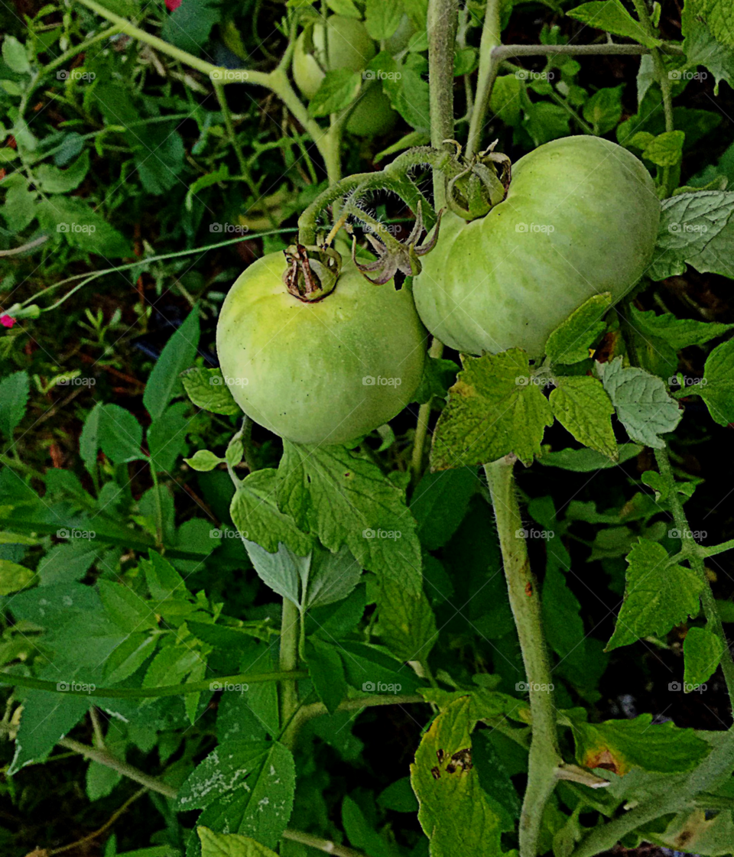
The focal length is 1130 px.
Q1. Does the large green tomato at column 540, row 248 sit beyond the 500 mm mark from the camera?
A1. No.

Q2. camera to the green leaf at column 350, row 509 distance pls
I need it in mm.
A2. 409 mm.

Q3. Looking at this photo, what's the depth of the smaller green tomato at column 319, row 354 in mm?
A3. 358 mm.

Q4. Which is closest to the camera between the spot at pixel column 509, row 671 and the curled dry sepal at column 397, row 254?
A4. The curled dry sepal at column 397, row 254.

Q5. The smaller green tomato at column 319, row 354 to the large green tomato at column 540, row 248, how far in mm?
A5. 76 mm.

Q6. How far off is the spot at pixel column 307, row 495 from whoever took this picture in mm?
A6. 410 mm.

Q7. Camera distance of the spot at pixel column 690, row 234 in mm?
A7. 368 mm.

